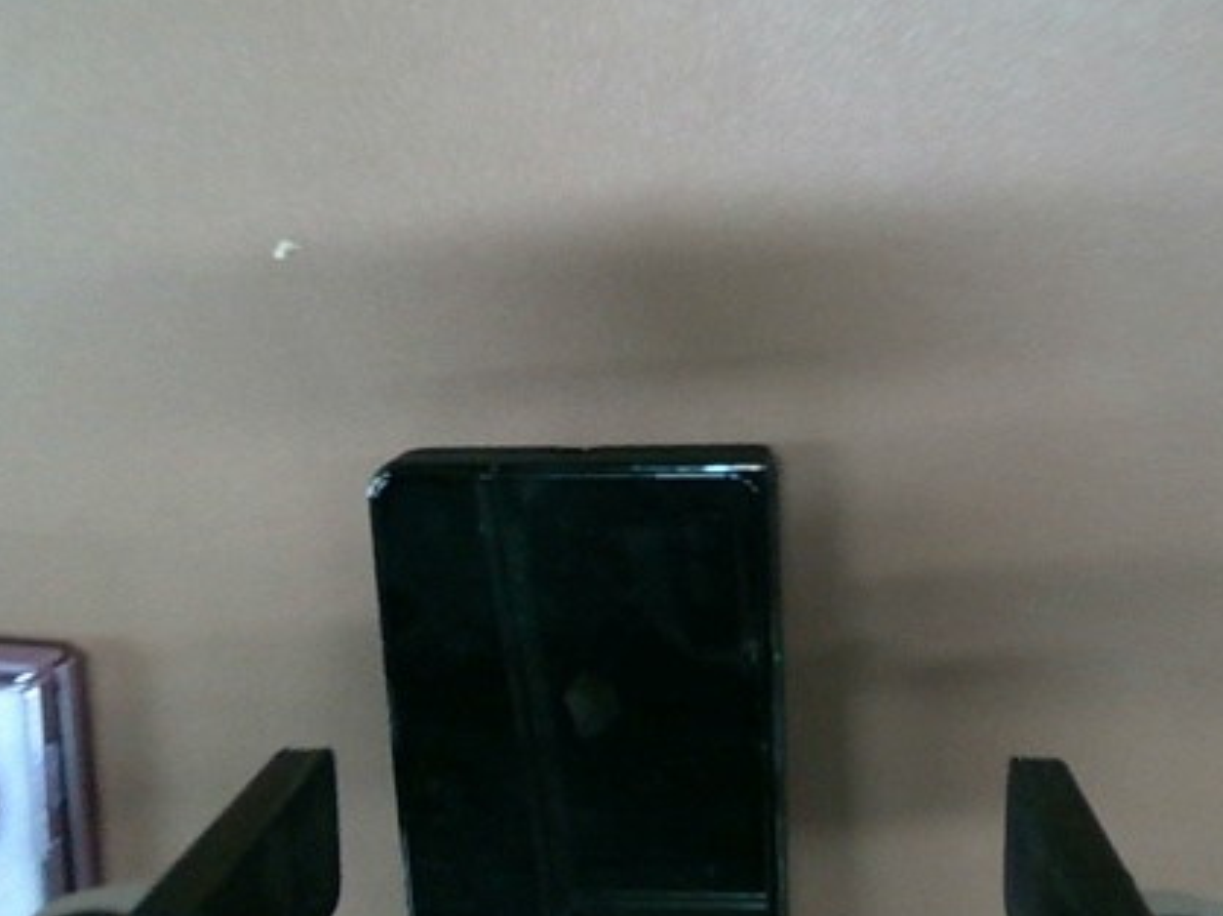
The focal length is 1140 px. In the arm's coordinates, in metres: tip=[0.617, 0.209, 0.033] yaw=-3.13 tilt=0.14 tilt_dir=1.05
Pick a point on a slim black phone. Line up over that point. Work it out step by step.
Slim black phone: pixel (577, 601)
Spot straight below the gripper: (697, 682)
Offset right in the picture ~ -0.021 m
Offset up in the picture ~ 0.014 m
Picture right, in the arm's axes = (cos(yaw), sin(yaw)) = (cos(-3.13), sin(-3.13)) = (-1.000, -0.012)
Picture up, in the arm's axes = (-sin(yaw), cos(yaw)) = (0.012, -1.000)
Move = offset right * picture right + offset up * picture up = -0.021 * (-1.000, -0.012) + 0.014 * (0.012, -1.000) = (0.021, -0.014) m
Goal = tip + move = (0.617, 0.209) + (0.021, -0.014) = (0.638, 0.195) m
Length of the move = sqrt(0.021**2 + (-0.014)**2) = 0.025 m
Lined up before the move (within 0.02 m)? 0.025 >= 0.02, so no
